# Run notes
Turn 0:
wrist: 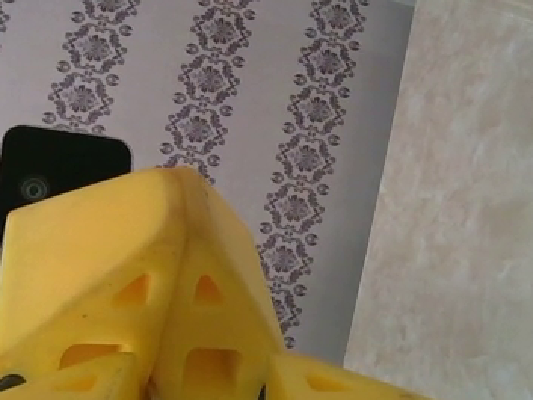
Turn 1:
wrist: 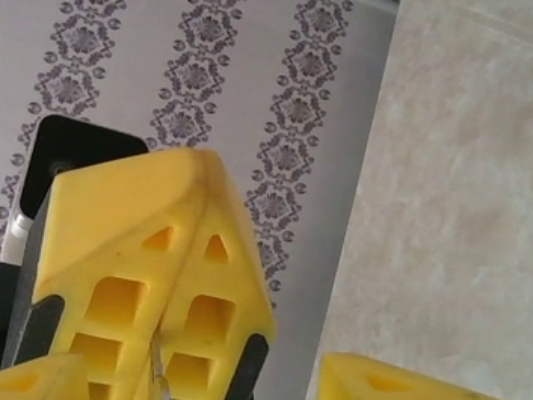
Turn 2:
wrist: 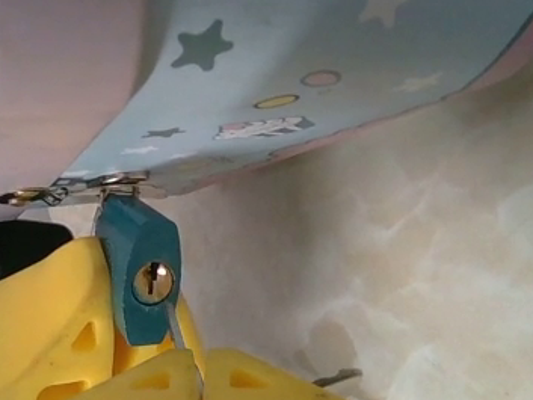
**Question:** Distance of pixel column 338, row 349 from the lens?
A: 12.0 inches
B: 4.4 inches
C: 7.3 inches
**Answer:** C

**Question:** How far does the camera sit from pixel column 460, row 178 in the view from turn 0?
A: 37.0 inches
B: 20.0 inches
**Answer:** B

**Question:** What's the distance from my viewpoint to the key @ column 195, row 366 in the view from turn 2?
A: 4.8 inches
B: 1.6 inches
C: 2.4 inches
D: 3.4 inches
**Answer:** D

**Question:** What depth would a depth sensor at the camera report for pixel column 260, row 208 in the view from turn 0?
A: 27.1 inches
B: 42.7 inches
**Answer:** A

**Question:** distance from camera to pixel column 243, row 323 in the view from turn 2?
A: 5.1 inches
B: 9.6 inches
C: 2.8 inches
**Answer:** B

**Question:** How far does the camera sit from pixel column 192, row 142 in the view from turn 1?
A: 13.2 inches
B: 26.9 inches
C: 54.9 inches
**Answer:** B

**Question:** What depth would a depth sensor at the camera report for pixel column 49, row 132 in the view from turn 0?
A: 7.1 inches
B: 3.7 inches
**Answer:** A

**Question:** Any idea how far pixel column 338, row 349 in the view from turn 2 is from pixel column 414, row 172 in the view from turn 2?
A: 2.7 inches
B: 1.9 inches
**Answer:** A

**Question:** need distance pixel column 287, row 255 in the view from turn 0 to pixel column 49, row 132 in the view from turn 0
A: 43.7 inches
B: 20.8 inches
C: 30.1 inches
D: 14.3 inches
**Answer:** B

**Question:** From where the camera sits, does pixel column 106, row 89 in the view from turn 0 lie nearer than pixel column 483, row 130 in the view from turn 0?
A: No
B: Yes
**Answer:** A

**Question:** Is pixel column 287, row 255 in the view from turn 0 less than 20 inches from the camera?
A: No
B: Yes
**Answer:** A

